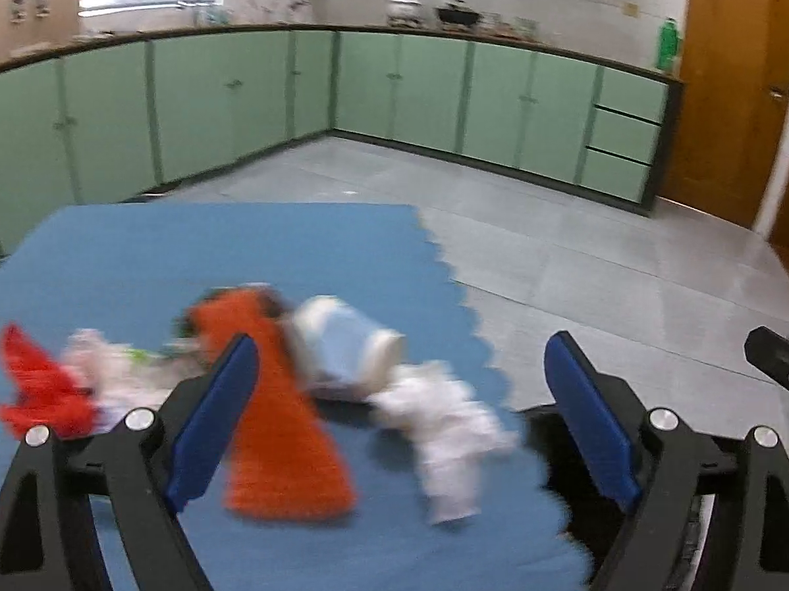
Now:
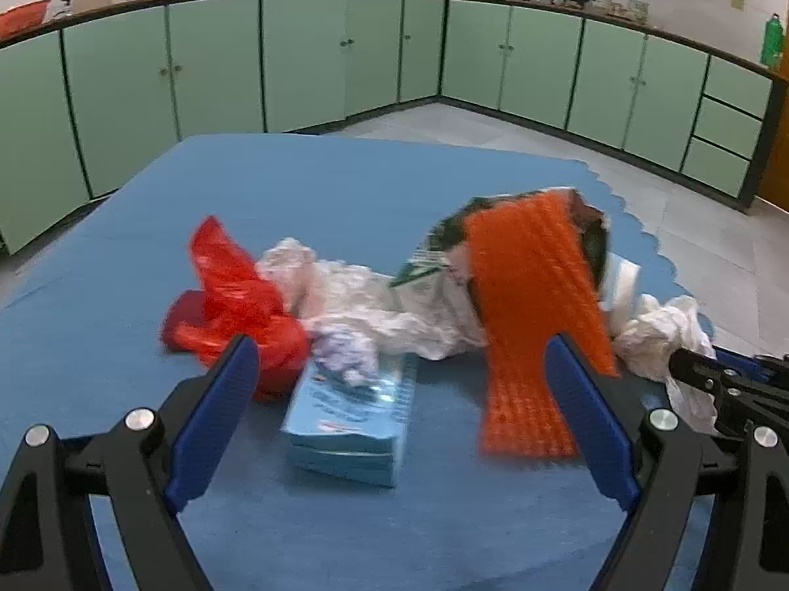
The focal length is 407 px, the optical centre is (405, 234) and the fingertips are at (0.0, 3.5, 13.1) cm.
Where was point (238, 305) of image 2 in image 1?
[36, 387]
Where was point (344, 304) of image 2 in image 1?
[117, 384]
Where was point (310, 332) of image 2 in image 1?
[94, 407]
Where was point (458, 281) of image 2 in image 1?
[198, 359]
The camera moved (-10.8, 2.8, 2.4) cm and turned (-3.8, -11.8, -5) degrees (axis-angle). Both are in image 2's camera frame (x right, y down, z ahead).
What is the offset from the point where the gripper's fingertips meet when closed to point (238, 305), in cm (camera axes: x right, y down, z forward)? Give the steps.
In image 1: (36, 387)
Lens distortion: too large to triangulate
Estimated depth ~ 16.7 cm
Right of the camera ~ -7.4 cm
Down from the camera ~ 3.2 cm
From the fingertips = (right, down, depth) - fingertips = (-7.4, 3.2, 16.7) - (0.0, 3.5, 13.1) = (-7.4, -0.3, 3.6) cm
Would the fingertips close on that exact spot? no
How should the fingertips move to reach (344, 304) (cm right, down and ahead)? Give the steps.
In image 1: (117, 384)
Lens distortion: too large to triangulate
Estimated depth ~ 20.1 cm
Right of the camera = (x - centre x) * depth / focal length = (344 - 405) * 20.1 / 407 = -3.0 cm
Down from the camera = (y - centre y) * depth / focal length = (304 - 234) * 20.1 / 407 = 3.5 cm
From the fingertips = (right, down, depth) - fingertips = (-3.0, 3.5, 20.1) - (0.0, 3.5, 13.1) = (-3.0, 0.0, 7.0) cm
Would the fingertips close on that exact spot? no
